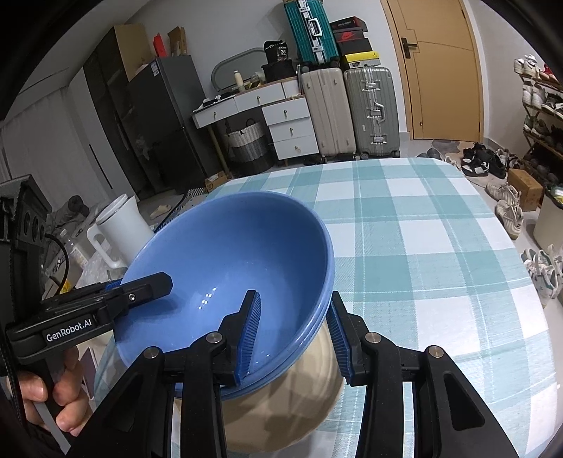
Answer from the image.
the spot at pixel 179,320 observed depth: 17.7 centimeters
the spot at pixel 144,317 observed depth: 15.2 centimeters
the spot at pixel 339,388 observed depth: 15.5 centimeters
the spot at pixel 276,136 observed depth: 182.6 centimeters
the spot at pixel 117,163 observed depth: 241.0 centimeters
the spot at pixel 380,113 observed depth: 143.6 centimeters
